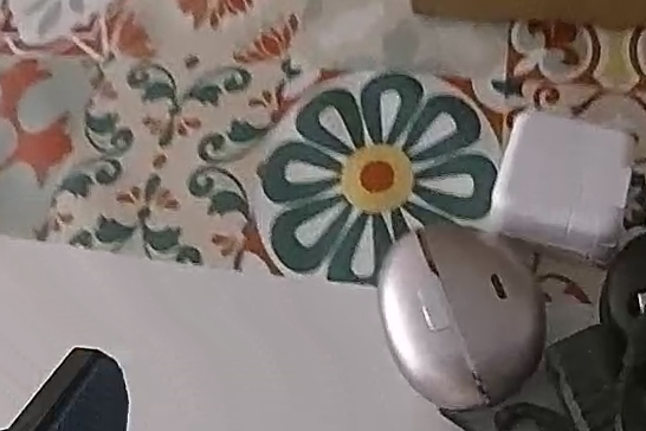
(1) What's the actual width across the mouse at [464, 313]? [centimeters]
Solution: 5.0 centimeters.
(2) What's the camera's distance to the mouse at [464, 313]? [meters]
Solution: 0.216 meters.
